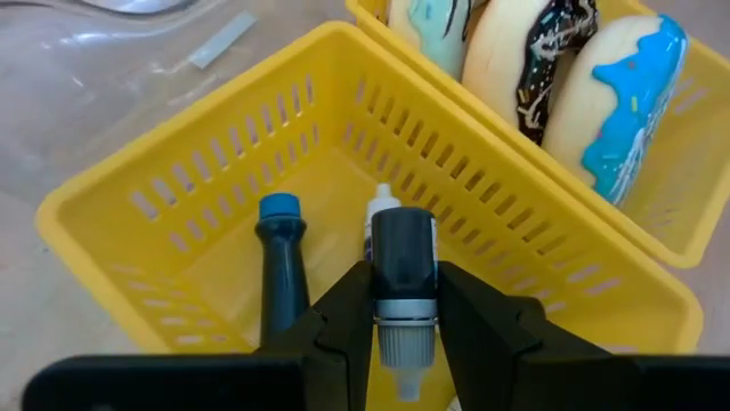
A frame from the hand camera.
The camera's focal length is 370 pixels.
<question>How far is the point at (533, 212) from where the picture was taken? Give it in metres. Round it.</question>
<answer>~0.13 m</answer>
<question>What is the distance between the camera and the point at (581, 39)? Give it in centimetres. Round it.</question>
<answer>~13 cm</answer>
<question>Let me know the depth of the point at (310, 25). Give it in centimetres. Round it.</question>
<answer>~21 cm</answer>
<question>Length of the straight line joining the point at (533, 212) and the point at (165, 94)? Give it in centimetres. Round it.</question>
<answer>~17 cm</answer>
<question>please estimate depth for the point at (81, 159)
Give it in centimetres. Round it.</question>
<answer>~16 cm</answer>
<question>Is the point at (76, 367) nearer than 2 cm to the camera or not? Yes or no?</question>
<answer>No</answer>
